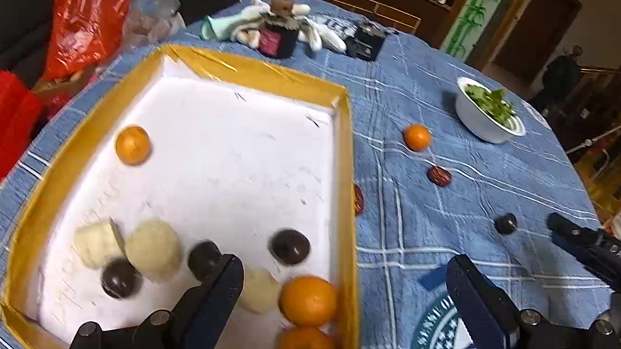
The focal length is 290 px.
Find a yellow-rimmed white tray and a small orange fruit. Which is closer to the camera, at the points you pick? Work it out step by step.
Yellow-rimmed white tray: pixel (251, 156), depth ≈ 25.7 cm
Small orange fruit: pixel (417, 136), depth ≈ 34.5 cm
Compare the depths: 25.7 < 34.5
Closer: yellow-rimmed white tray
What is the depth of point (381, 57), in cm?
51.3
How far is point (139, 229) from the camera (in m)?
0.144
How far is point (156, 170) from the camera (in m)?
0.207
